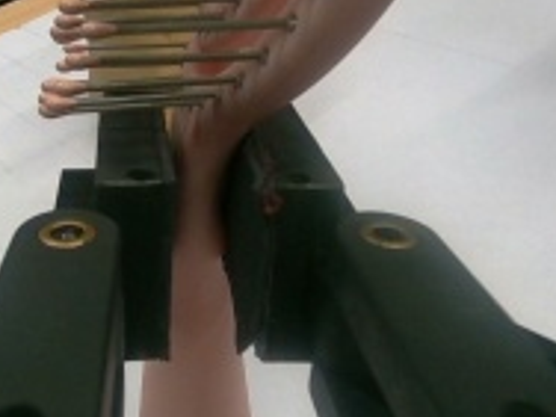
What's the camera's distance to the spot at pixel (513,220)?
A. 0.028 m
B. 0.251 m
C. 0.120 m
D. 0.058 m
B. 0.251 m
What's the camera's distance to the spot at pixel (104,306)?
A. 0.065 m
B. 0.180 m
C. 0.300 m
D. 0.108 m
A. 0.065 m
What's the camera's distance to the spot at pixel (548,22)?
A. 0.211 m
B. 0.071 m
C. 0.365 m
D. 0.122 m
C. 0.365 m
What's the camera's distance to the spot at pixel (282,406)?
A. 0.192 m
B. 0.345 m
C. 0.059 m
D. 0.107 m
A. 0.192 m
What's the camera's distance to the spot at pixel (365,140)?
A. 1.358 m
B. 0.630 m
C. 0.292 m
C. 0.292 m
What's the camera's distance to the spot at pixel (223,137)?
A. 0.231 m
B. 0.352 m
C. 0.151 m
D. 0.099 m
D. 0.099 m
